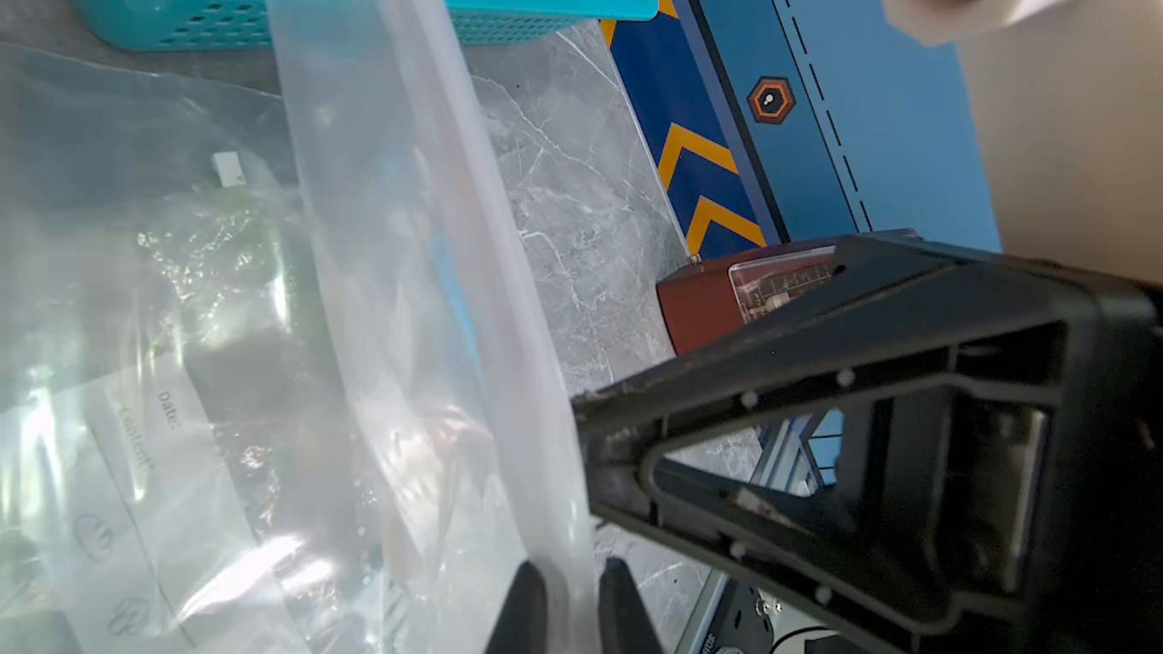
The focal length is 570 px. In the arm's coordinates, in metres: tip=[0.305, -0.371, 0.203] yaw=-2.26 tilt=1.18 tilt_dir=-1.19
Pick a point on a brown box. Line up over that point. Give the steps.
Brown box: pixel (697, 310)
Going straight down, the gripper lands at: (176, 584)
Offset right in the picture ≈ 0.334 m
Offset up in the picture ≈ 0.196 m
Picture right, in the arm's axes = (cos(yaw), sin(yaw)) = (cos(-2.26), sin(-2.26)) = (-0.636, -0.772)
Picture up, in the arm's axes = (-sin(yaw), cos(yaw)) = (0.772, -0.636)
Move = offset right × picture right + offset up × picture up = 0.334 × (-0.636, -0.772) + 0.196 × (0.772, -0.636) = (-0.061, -0.383) m
Goal = tip + move = (0.305, -0.371) + (-0.061, -0.383) = (0.244, -0.754) m
Distance to move = √((-0.061)² + (-0.383)²) = 0.388 m
Lined up to begin with (within 0.02 m)? 0.388 ≥ 0.02, so no
